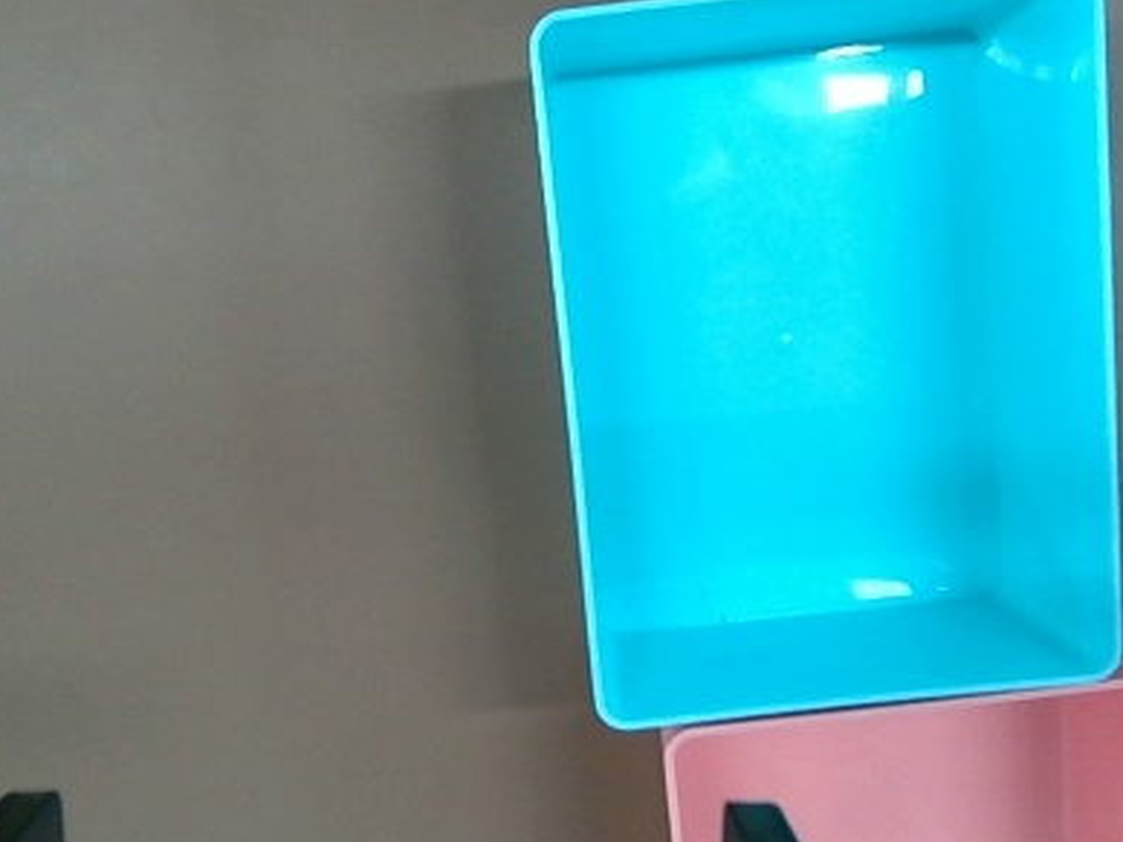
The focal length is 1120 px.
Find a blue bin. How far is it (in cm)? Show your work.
Position in the image: (832, 195)
Endpoints: (562, 369), (1109, 315)
Apparent size = sqrt((1109 - 562)^2 + (369 - 315)^2) = 550 px
Actual size: about 25.5 cm
Depth = focal length * actual size / apparent size = 1120 * 25.5 / 550 = 51.9 cm
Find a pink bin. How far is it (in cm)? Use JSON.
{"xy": [1005, 831], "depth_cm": 62.1}
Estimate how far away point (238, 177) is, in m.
0.579
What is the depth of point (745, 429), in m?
0.594
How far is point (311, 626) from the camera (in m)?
0.612
